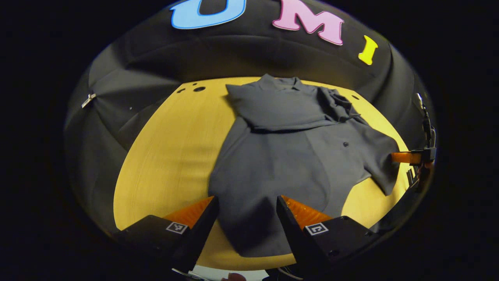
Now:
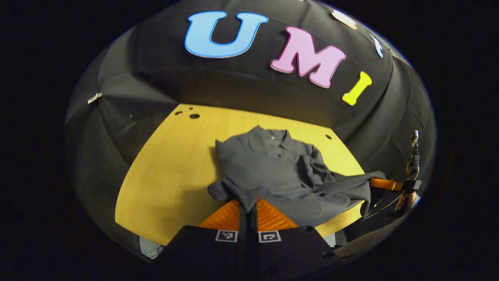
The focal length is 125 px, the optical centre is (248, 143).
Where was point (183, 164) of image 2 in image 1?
[186, 139]
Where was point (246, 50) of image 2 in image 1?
[243, 13]
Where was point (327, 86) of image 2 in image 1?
[340, 43]
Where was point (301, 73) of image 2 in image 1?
[309, 31]
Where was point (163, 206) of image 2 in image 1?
[159, 201]
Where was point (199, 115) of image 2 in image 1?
[204, 87]
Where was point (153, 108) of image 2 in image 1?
[154, 95]
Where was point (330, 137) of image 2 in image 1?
[357, 98]
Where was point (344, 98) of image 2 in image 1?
[360, 57]
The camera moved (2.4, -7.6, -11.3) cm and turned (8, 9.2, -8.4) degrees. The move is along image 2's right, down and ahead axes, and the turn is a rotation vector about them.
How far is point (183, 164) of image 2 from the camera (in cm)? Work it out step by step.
Same point in image 1: (186, 139)
Lens distortion: too large to triangulate
Depth by eye ≈ 35.0 cm
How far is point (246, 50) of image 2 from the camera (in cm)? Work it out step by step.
Same point in image 1: (243, 13)
Lens distortion: too large to triangulate
Depth by eye ≈ 38.8 cm
